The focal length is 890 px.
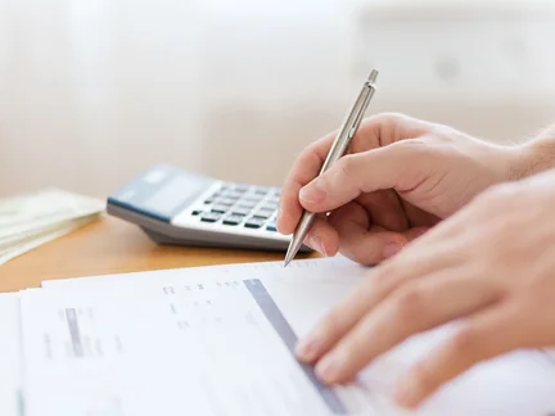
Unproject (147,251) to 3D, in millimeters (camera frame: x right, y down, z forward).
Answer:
(-116, 38, 786)

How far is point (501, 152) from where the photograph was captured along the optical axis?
2.49ft

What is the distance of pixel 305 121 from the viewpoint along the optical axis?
1.44 m

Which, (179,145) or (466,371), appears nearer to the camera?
(466,371)

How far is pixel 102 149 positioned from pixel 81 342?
0.90 meters

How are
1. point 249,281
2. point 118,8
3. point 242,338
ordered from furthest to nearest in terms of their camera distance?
point 118,8
point 249,281
point 242,338

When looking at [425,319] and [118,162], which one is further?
[118,162]

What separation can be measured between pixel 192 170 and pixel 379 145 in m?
0.68

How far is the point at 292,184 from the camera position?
2.41ft

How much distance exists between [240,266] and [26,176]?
0.79 metres

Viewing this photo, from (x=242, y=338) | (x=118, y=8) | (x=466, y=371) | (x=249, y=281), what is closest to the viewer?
(x=466, y=371)

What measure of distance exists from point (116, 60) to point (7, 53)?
16cm

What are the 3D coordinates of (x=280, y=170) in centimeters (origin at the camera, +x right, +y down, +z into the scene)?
(1, -6, 146)

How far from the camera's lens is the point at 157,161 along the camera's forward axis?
56.0 inches

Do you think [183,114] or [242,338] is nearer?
[242,338]

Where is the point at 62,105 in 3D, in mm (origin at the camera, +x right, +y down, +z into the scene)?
(-335, -159, 1378)

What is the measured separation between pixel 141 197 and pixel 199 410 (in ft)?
1.30

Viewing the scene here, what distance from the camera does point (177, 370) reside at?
497mm

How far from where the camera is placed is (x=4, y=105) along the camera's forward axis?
53.8 inches

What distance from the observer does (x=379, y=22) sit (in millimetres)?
1462

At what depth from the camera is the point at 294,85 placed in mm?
1425

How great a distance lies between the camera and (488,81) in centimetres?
149

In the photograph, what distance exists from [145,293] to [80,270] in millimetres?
117
